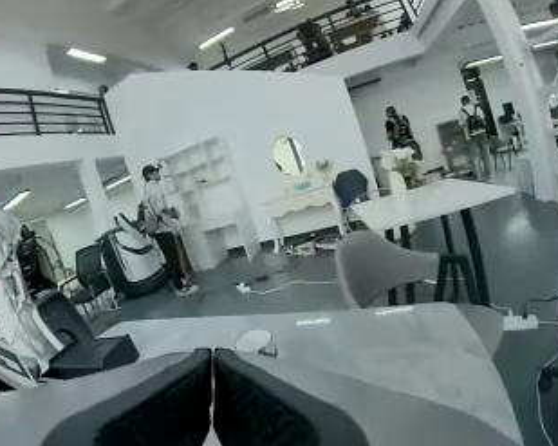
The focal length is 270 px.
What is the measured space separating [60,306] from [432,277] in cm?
194.1

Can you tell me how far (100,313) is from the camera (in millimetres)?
3175

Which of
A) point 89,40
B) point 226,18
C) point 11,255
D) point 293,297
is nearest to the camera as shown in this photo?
point 11,255

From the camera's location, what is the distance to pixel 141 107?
4.063 m

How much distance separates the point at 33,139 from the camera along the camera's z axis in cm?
279.2

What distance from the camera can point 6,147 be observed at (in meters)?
2.395

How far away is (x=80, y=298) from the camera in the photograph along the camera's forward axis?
2.669m

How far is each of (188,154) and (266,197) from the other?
4.657ft

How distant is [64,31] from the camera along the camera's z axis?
11.786ft

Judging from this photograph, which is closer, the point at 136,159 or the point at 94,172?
the point at 94,172

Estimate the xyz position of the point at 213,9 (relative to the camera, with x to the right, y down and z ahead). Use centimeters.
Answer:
(-153.2, -594.8, 625.6)

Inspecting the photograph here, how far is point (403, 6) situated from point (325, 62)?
1963mm

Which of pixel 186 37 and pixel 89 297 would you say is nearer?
pixel 89 297

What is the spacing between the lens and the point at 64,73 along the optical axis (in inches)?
178.02

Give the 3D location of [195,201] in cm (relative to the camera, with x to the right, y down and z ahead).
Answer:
(-132.5, -35.0, 423.5)

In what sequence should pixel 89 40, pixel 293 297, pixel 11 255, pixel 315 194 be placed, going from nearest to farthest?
pixel 11 255 < pixel 293 297 < pixel 315 194 < pixel 89 40

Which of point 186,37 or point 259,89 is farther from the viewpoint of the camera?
point 186,37

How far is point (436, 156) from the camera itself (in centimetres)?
564.3

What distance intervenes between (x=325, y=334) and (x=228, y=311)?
6.931ft

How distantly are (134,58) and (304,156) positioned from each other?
16.834 feet

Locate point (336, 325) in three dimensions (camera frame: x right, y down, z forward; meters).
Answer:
(0.145, 0.248, 0.656)

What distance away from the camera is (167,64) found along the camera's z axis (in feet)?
21.517

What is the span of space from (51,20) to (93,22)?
44.54 inches
